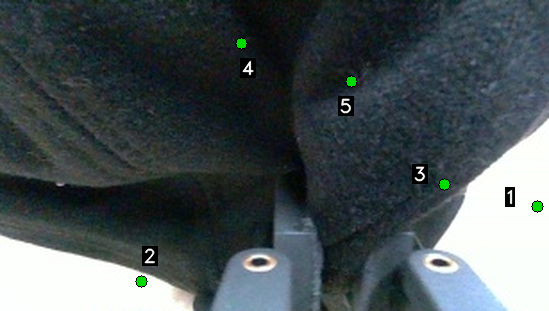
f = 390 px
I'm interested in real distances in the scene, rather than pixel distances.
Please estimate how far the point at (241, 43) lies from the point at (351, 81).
Around 1 inch.
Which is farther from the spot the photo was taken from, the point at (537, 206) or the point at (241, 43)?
The point at (537, 206) is the farther one.
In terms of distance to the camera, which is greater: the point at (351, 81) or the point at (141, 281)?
The point at (141, 281) is deeper.
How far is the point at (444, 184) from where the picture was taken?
Its depth is about 3 inches.
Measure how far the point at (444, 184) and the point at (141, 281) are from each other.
roughly 9 inches
